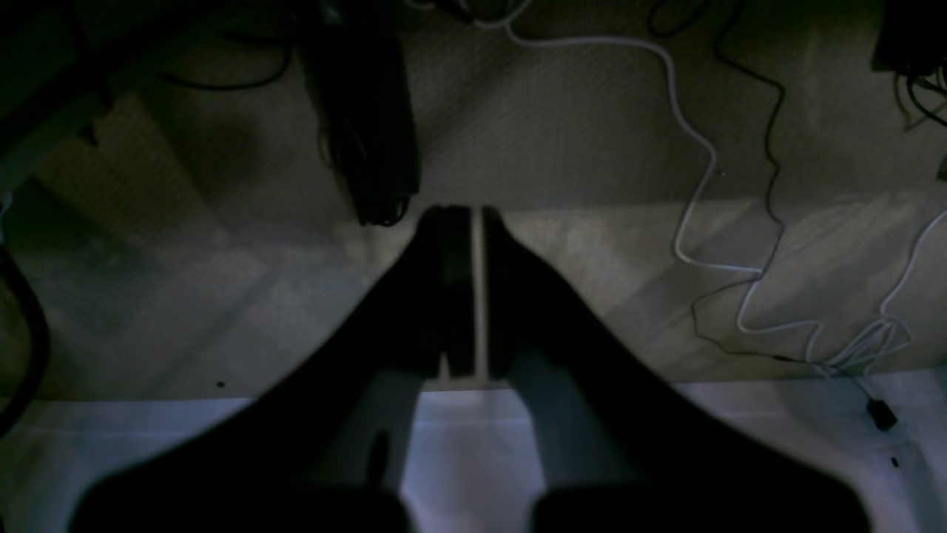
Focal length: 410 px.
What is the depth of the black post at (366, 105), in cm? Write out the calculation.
Actual size ≈ 12.2 cm
Endpoints: (324, 119), (409, 93)
Size in the image = √((409 - 324)² + (119 - 93)²) = 89 px
Distance = focal length × actual size / size in the image = 410 × 12.2 / 89 = 56.2 cm
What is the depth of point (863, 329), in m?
1.067
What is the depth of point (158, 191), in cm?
68.3
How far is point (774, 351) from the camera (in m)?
1.120
